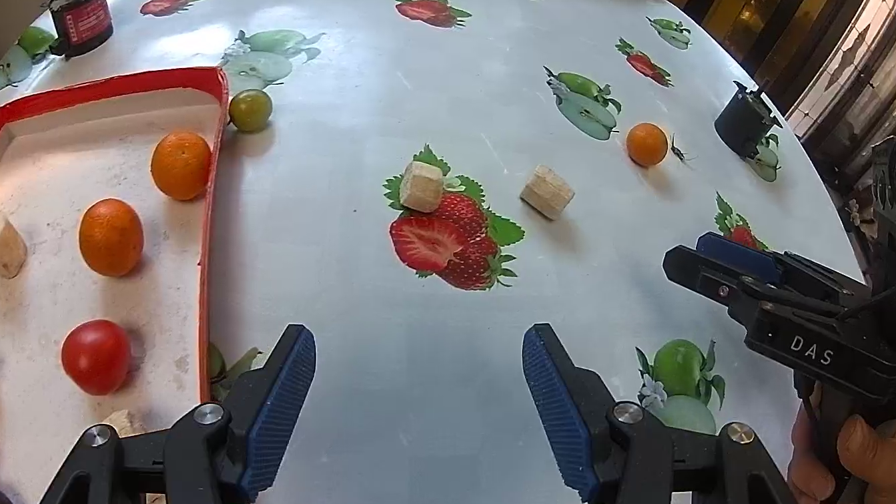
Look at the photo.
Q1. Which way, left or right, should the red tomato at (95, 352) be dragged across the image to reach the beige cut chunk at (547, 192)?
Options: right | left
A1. right

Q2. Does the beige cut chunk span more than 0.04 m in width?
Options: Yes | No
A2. No

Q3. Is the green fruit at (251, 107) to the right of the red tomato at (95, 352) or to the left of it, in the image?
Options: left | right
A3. right

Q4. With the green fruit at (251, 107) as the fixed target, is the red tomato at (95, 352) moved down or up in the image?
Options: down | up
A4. up

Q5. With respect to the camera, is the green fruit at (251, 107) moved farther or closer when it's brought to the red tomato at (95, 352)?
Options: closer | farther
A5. closer

